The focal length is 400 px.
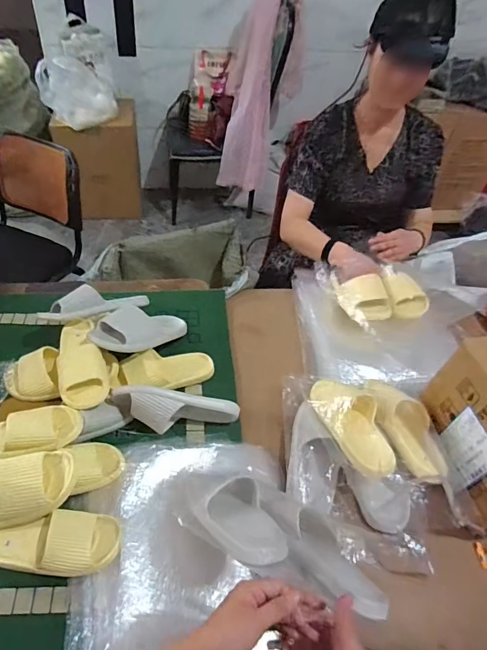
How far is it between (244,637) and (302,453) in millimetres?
420

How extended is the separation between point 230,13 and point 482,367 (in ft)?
6.841

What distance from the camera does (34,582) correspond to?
0.566 metres

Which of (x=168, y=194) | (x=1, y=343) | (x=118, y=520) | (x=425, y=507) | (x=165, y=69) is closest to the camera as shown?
(x=118, y=520)

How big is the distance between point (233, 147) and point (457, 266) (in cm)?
126.1

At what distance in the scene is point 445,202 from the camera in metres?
2.495

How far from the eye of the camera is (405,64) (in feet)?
3.416

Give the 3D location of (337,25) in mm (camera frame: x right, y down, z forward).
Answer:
(424, -1403, 2237)

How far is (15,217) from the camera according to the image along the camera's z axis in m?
1.973

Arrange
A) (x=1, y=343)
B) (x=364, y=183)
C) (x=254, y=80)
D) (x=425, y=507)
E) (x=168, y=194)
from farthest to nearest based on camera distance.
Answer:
(x=168, y=194), (x=254, y=80), (x=364, y=183), (x=1, y=343), (x=425, y=507)

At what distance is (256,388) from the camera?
0.910 metres

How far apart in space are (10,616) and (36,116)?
2226 mm

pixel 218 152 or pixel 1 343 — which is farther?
pixel 218 152

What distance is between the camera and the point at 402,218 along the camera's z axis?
1.298 metres

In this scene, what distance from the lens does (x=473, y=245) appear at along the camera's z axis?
122.7 cm

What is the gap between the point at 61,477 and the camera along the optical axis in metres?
0.636

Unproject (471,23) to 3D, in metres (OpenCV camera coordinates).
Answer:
(0.963, -1.270, 2.102)

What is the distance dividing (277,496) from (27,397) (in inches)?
22.15

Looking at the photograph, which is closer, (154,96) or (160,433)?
(160,433)

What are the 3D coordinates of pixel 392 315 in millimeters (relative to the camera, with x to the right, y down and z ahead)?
(343, -9, 1011)

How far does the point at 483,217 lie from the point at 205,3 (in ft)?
5.504

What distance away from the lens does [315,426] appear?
0.771 metres

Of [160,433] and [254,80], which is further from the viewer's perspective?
[254,80]
